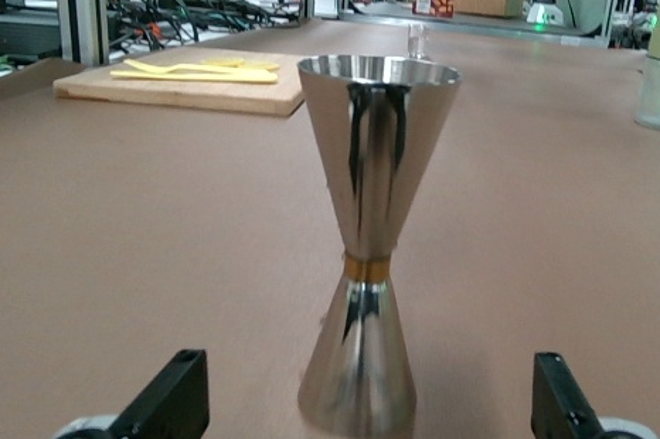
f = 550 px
<question>Guess how far the jigger is from the lens. Use centimeters. No need to be exact.</question>
<answer>16 cm</answer>
